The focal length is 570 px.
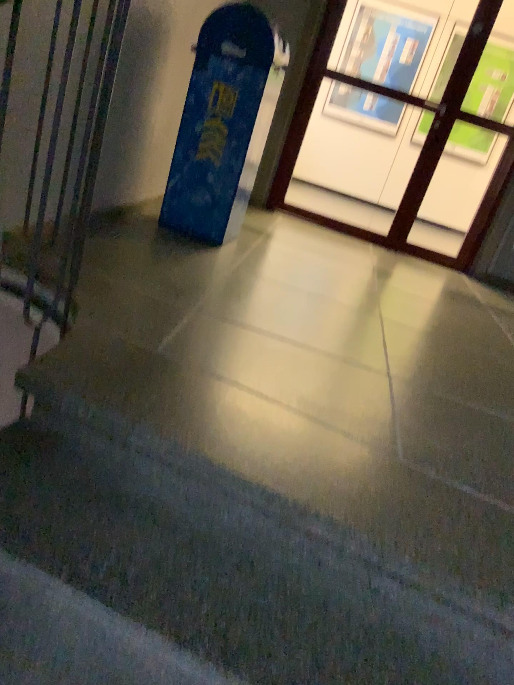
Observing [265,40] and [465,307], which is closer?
[265,40]

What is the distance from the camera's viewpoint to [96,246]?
237 centimetres

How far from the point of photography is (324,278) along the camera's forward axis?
300cm

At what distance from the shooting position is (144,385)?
1459mm

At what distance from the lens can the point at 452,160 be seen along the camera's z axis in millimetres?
4262

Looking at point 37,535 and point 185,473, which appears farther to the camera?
point 185,473

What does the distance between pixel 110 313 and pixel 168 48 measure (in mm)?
1810

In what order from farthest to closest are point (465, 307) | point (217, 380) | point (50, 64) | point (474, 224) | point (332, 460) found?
point (474, 224)
point (465, 307)
point (50, 64)
point (217, 380)
point (332, 460)

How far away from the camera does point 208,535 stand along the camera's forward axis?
125 cm

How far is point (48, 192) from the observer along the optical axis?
5.63ft

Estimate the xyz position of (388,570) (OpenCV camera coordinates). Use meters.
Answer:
(0.27, 0.48, 1.17)

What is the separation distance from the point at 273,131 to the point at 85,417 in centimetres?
349

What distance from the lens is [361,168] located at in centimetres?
439

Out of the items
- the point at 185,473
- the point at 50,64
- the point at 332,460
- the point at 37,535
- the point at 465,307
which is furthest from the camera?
the point at 465,307

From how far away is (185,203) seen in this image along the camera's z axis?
2951 mm

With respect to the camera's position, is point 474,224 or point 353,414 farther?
point 474,224

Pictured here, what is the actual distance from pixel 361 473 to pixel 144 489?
51 cm

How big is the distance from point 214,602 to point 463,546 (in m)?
0.54

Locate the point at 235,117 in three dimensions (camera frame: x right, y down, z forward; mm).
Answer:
(-100, -1056, 2771)

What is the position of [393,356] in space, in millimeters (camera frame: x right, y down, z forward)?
(535, 81, 2223)

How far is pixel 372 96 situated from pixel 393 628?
3.90 m

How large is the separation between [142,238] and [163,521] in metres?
1.70

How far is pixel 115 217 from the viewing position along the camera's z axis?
2863 millimetres
